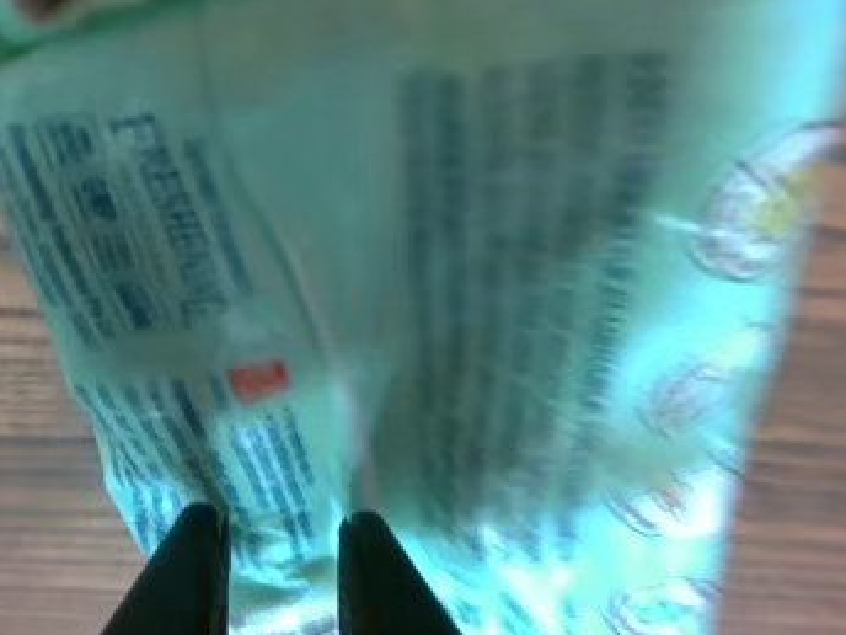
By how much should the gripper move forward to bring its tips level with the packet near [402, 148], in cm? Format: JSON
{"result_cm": 1}
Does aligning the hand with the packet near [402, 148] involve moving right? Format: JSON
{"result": true}
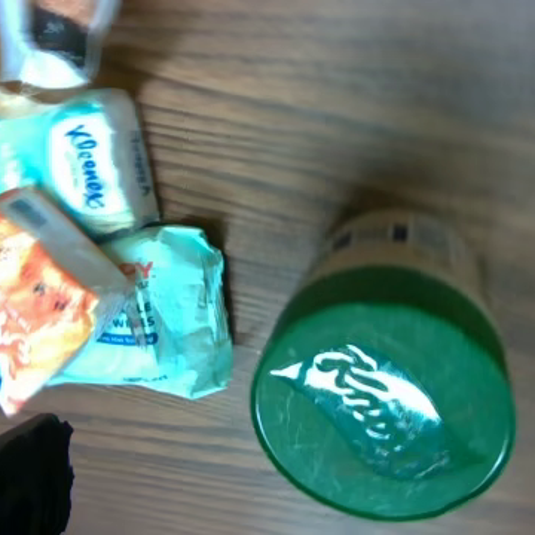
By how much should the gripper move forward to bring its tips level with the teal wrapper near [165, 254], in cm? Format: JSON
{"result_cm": 10}
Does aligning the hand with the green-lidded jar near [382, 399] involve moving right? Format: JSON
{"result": true}
